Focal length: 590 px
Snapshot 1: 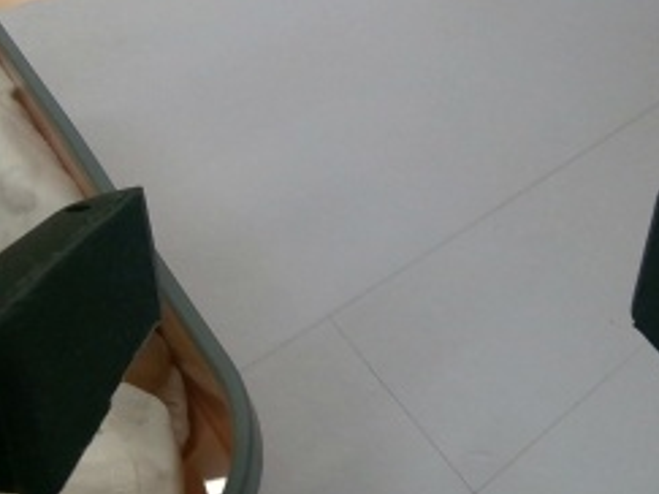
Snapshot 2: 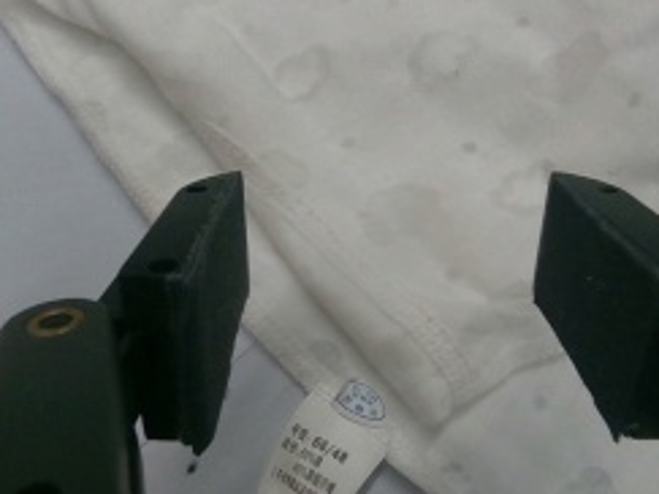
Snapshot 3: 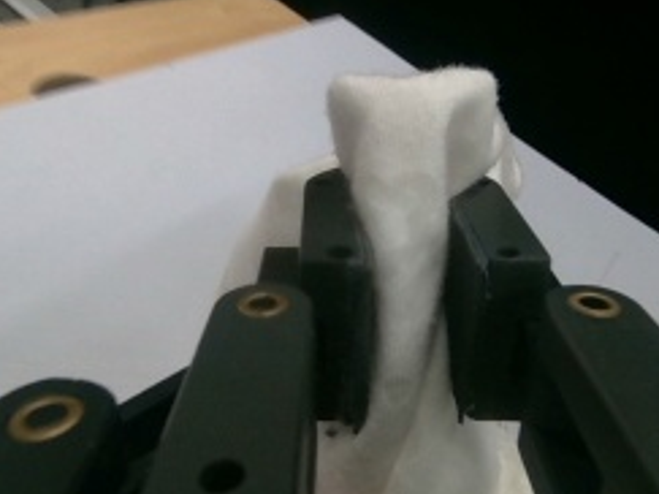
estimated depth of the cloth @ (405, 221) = 9.7 cm
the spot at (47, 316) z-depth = 23.5 cm
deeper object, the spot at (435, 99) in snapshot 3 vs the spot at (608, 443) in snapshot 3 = The spot at (435, 99) in snapshot 3
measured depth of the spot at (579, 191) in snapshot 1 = 29.5 cm
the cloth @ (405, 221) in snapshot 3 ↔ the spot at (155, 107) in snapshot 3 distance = 29.1 cm
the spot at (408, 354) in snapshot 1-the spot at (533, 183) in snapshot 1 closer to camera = The spot at (408, 354) in snapshot 1
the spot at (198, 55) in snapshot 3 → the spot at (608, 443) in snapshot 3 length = 40.0 cm
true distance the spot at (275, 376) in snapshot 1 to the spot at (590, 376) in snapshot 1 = 13.0 cm
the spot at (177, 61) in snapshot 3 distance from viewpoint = 39.6 cm
